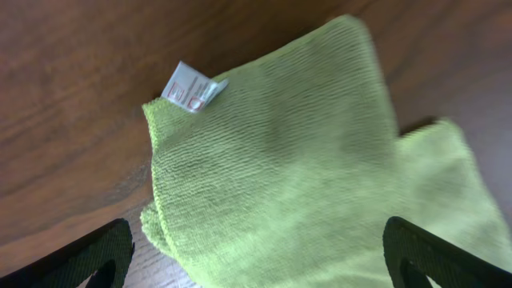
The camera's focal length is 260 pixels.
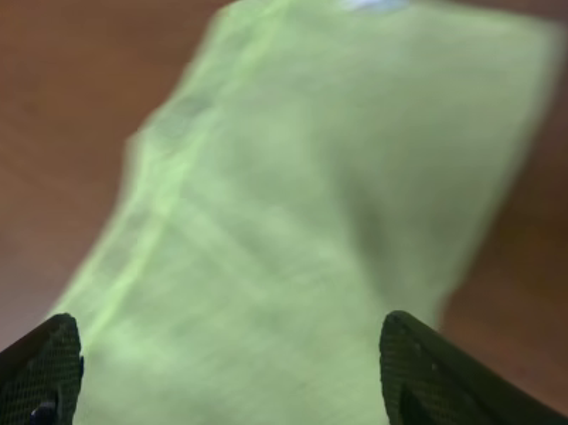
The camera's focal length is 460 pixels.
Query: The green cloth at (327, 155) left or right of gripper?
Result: right
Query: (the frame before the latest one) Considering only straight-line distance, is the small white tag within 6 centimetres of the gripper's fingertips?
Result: no
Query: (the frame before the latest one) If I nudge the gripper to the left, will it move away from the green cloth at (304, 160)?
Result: yes
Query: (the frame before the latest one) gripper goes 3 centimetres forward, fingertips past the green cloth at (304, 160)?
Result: no
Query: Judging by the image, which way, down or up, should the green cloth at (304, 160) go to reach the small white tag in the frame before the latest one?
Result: up
